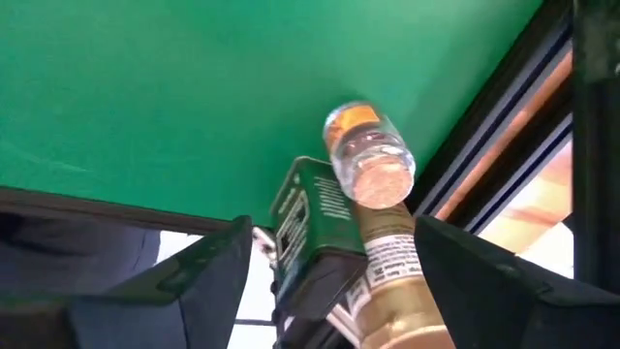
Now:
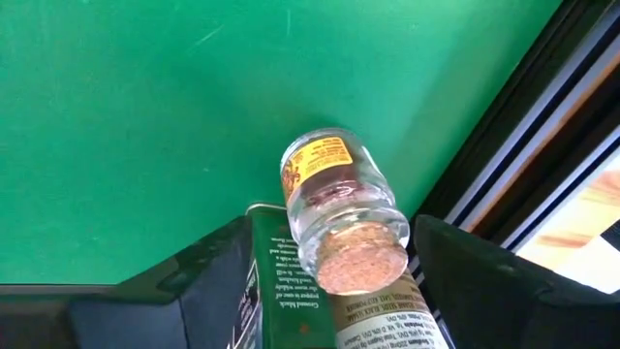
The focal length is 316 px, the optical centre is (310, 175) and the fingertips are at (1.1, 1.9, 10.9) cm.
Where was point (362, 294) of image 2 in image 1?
[380, 211]
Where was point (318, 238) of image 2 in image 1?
[356, 163]
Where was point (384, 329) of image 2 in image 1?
[392, 243]
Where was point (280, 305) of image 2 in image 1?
[323, 214]
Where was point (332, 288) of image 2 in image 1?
[362, 200]
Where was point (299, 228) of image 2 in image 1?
[342, 159]
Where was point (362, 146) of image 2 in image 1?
[383, 115]
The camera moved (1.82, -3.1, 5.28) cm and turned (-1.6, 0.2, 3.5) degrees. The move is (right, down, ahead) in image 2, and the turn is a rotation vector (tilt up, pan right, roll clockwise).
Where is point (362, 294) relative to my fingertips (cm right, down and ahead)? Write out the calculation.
Same point in image 1: (380, 211)
Lens distortion: small
Corrected for the turn = (380, 211) rotated by (1.6, -0.2, -3.5) degrees = (380, 198)
Parallax in y = 198 − 294 = -96 px
Pixels from centre = 198 − 175 = 23 px
Depth = (focal length × move down − pixels from centre × move ahead) ÷ parallax = (316 × (-3.1) − 23 × 5.28) ÷ (-96) = (-979.6 − 121.44) ÷ (-96) = -1101.04 ÷ (-96) = 11.5 cm
Right of the camera = (x − centre x) × depth ÷ focal length = (362 − 310) × 11.5 ÷ 316 = 1.9 cm
Down from the camera = (y − centre y) × depth ÷ focal length = (294 − 175) × 11.5 ÷ 316 = 4.3 cm
Offset = (right, down, depth) − fingertips = (1.9, 4.3, 11.5) − (1.1, 1.9, 10.9) = (0.8, 2.4, 0.6) cm
Is that point where the fingertips would close? no
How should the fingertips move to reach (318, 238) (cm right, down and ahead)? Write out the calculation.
Same point in image 1: (356, 163)
Lens distortion: small
Corrected for the turn = (356, 163) rotated by (1.6, -0.2, -3.5) degrees = (354, 151)
Parallax in y = 151 − 238 = -87 px
Pixels from centre = 151 − 175 = -24 px
Depth = (focal length × move down − pixels from centre × move ahead) ÷ parallax = (316 × (-3.1) − (-24) × 5.28) ÷ (-87) = (-979.6 − (-126.72)) ÷ (-87) = -852.88 ÷ (-87) = 9.8 cm
Right of the camera = (x − centre x) × depth ÷ focal length = (318 − 310) × 9.8 ÷ 316 = 0.2 cm
Down from the camera = (y − centre y) × depth ÷ focal length = (238 − 175) × 9.8 ÷ 316 = 2.0 cm
Offset = (right, down, depth) − fingertips = (0.2, 2.0, 9.8) − (1.1, 1.9, 10.9) = (-0.9, 0.1, -1.1) cm
Is that point where the fingertips would close? yes
